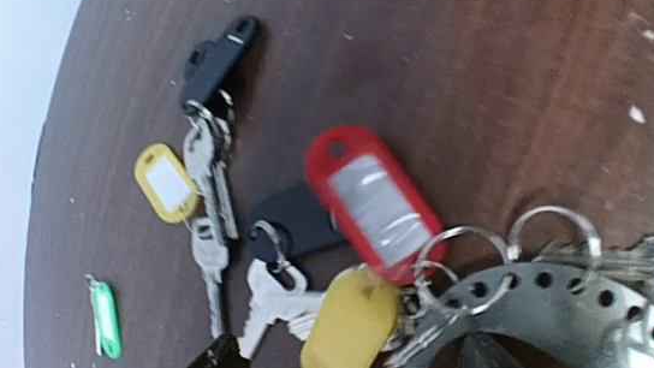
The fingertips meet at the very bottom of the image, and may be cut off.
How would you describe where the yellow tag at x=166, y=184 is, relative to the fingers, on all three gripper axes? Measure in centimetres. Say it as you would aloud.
left eight centimetres, up zero centimetres, forward eight centimetres
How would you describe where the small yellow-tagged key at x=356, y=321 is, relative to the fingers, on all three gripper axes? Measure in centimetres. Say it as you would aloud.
right zero centimetres, up zero centimetres, forward one centimetre
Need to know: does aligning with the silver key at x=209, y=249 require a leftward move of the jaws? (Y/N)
Y
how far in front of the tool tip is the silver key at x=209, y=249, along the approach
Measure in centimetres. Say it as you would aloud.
six centimetres
